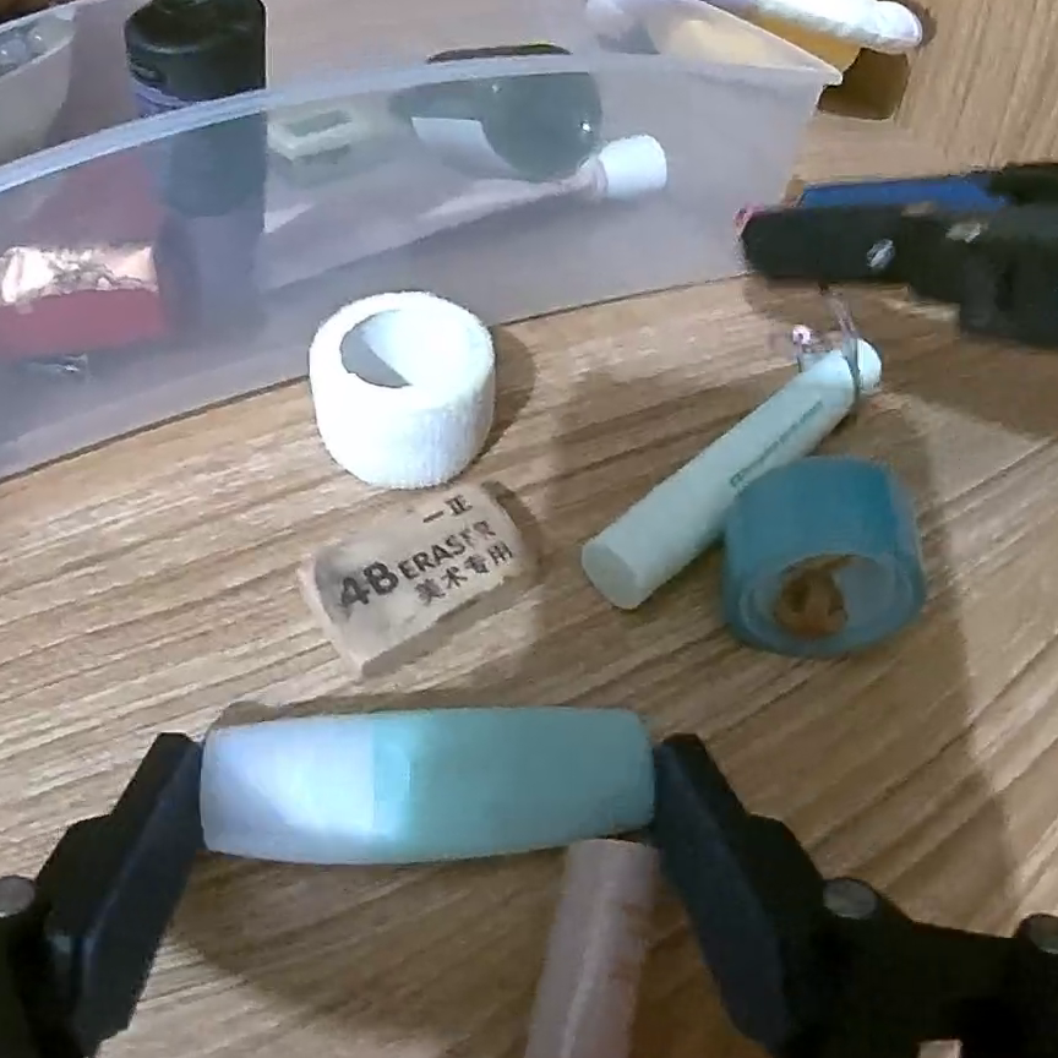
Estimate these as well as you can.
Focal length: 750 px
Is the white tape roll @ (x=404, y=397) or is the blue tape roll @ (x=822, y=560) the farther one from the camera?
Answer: the white tape roll
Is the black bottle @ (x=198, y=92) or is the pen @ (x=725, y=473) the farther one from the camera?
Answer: the pen
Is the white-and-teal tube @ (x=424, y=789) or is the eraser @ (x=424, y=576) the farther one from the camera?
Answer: the eraser
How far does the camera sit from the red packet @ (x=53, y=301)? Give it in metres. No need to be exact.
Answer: 0.13 m
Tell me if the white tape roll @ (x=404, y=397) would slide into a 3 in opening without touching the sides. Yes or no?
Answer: yes
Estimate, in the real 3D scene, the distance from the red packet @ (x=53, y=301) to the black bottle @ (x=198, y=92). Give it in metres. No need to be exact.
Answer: 0.05 m
